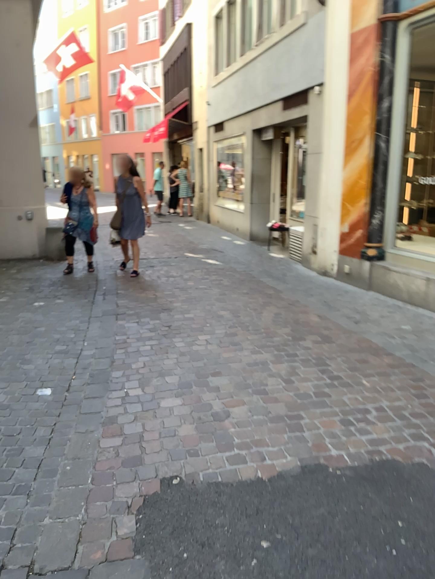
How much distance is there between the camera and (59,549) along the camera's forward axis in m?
1.84

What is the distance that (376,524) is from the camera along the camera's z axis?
1928 mm

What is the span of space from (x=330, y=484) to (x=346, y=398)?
3.06 ft

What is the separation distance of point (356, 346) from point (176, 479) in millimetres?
2254

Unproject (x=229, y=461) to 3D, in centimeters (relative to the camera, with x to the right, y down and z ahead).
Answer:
(5, 85, 237)

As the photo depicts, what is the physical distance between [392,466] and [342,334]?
6.65 feet

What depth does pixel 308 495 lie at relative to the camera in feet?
6.91

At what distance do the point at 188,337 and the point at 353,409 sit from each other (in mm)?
1698

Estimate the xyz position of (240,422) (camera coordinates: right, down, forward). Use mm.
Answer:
(122, 760, 2730)

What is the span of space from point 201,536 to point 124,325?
9.30 feet

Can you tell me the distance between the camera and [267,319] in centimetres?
468

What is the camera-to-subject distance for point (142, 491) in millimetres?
2160

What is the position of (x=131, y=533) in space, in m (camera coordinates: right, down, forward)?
(-0.34, 0.96, 1.90)

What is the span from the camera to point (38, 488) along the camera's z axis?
7.25ft

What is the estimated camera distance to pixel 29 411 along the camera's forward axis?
289 cm

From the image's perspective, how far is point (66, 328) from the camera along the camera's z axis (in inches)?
175

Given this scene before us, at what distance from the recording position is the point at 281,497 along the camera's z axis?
2.10m

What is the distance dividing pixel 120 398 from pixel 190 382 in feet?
1.58
